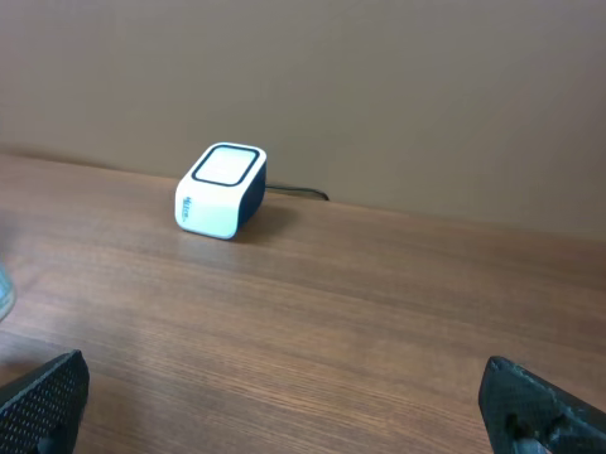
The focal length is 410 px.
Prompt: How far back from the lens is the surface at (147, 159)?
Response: 68.2cm

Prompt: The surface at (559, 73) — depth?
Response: 49.3cm

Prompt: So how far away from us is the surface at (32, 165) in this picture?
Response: 69.9cm

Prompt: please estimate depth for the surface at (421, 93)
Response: 53.8cm

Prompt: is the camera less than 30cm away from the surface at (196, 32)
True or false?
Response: False

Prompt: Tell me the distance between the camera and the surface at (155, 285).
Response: 41.5cm

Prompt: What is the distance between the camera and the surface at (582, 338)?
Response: 38.9cm

